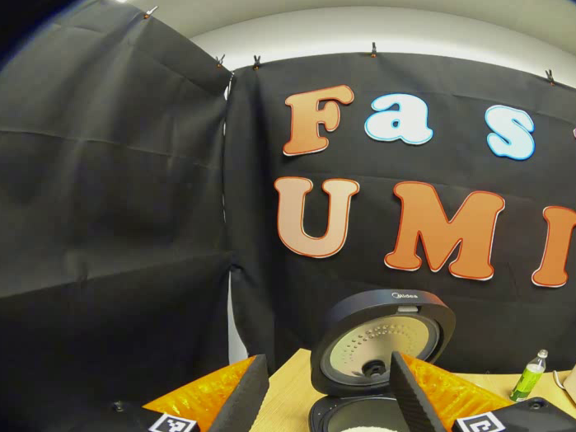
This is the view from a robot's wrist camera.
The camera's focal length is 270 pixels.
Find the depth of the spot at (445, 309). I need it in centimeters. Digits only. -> 29.8
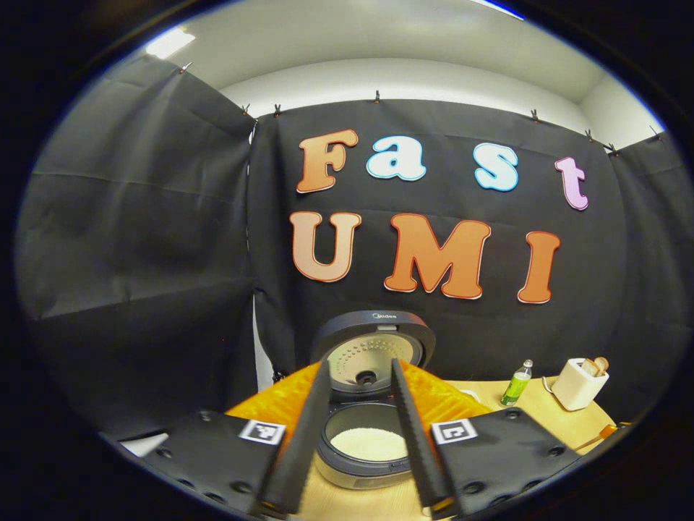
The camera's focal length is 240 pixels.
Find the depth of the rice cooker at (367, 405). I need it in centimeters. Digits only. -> 38.4
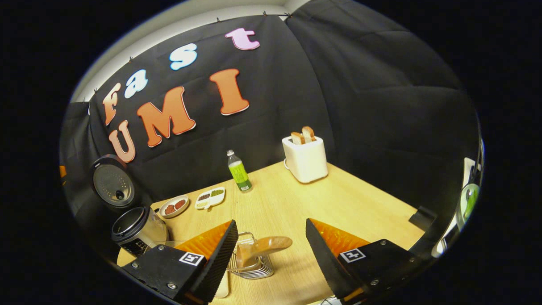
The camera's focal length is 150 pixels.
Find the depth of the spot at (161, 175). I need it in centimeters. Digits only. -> 72.2
